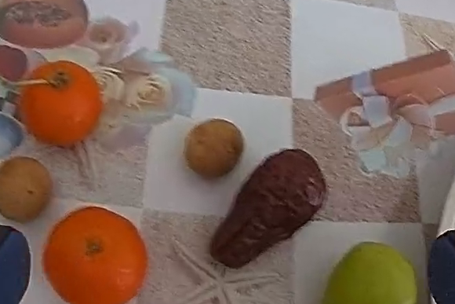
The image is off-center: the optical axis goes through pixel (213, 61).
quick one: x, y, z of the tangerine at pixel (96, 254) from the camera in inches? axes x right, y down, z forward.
(-1.7, 2.2, 6.1)

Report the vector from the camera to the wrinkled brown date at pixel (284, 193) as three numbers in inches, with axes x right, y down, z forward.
(0.9, 1.6, 7.1)

